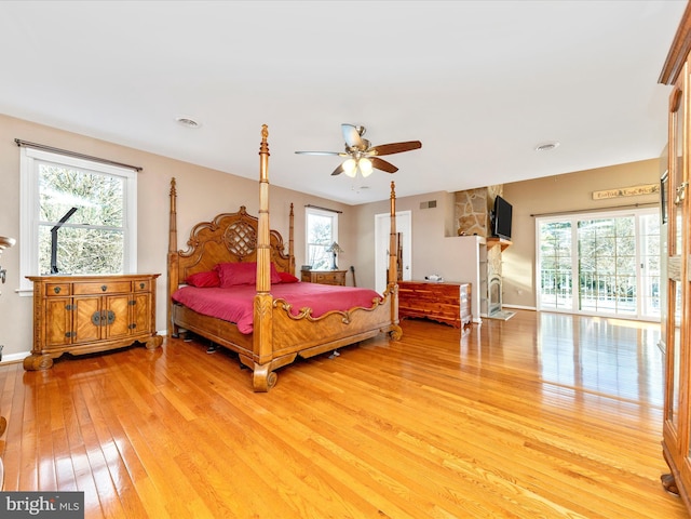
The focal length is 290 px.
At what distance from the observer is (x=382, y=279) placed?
22.2ft

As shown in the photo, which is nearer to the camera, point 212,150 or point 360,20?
point 360,20

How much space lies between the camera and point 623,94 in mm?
2506

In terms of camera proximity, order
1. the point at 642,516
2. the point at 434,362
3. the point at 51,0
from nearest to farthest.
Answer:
1. the point at 642,516
2. the point at 51,0
3. the point at 434,362

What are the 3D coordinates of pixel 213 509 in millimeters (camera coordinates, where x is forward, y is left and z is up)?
(1275, 573, -1083)

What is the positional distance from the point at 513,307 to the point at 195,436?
6.90m

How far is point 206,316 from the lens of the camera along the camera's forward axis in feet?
10.9

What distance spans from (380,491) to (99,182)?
4.39 m

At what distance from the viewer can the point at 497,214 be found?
5.75 meters

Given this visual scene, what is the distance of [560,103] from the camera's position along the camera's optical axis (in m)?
2.65

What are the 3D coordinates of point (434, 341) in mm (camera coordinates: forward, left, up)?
(4039, -1223, -1119)

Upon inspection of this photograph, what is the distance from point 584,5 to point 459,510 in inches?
106

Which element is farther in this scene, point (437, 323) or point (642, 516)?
point (437, 323)

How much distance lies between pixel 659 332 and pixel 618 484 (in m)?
4.53

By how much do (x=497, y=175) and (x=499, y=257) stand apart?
2654mm

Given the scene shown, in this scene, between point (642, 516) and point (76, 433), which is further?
point (76, 433)

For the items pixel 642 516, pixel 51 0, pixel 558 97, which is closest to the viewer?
pixel 642 516

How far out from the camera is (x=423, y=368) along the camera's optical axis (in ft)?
9.83

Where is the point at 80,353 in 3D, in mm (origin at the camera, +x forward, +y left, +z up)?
(3027, 2727, -961)

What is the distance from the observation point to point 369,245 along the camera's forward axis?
696cm

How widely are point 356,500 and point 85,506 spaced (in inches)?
46.8

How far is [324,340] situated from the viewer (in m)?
3.11

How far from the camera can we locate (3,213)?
296cm
